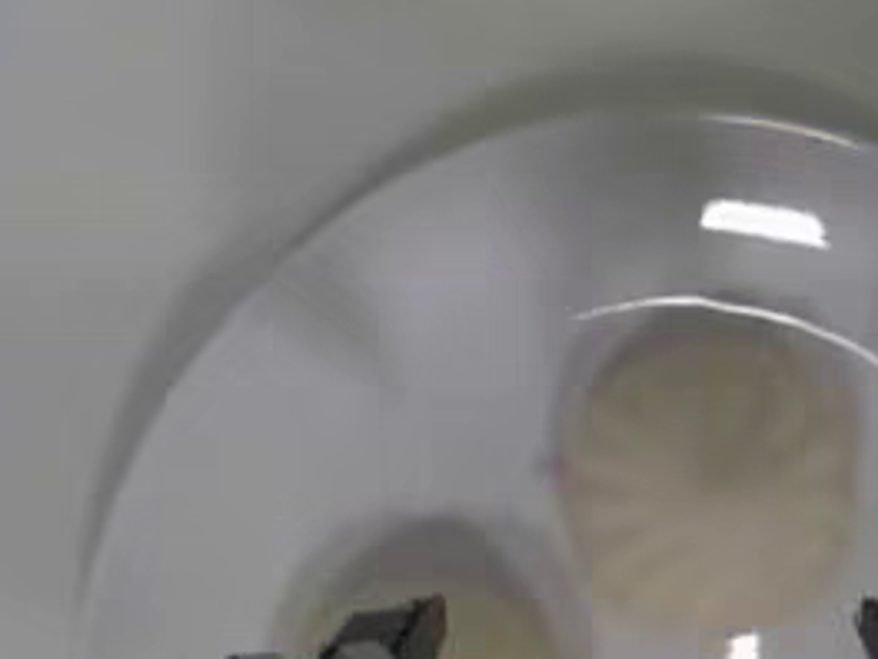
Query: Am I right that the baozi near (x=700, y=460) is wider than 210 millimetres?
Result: No.
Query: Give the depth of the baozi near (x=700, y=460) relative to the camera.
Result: Looks like 0.308 metres.
